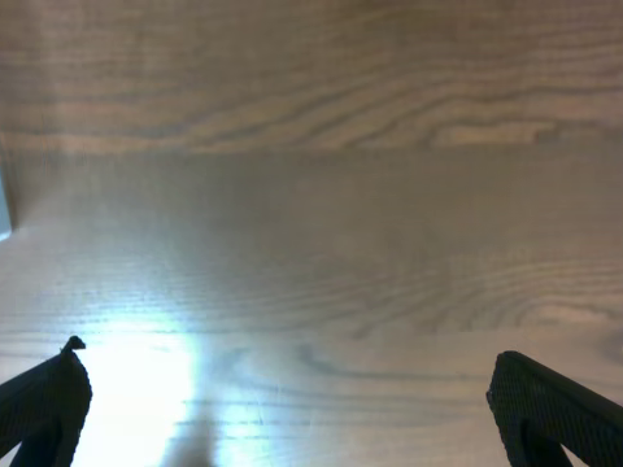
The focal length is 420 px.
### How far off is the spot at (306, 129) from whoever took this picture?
37.3 cm

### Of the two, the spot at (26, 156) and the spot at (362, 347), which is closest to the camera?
the spot at (26, 156)

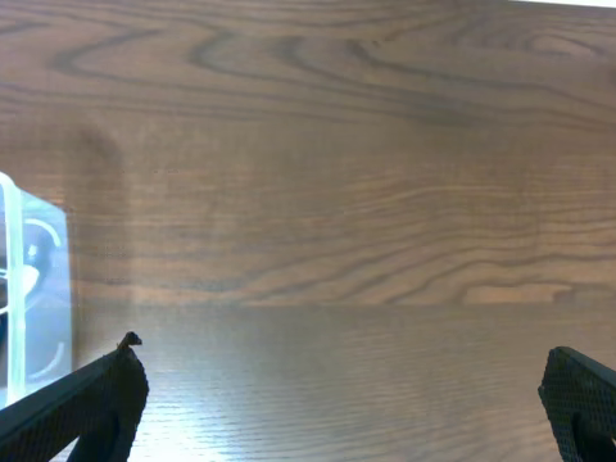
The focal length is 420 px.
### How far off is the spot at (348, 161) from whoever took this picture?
43.4 cm

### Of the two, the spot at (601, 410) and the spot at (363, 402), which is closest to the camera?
the spot at (601, 410)

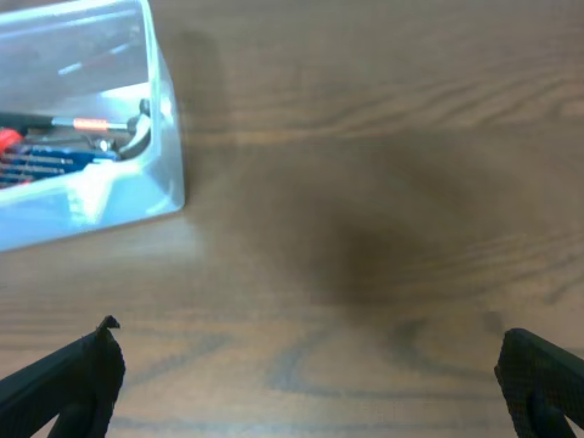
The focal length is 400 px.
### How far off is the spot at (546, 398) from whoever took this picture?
7.6 cm

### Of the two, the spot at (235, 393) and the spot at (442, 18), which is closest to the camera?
the spot at (235, 393)

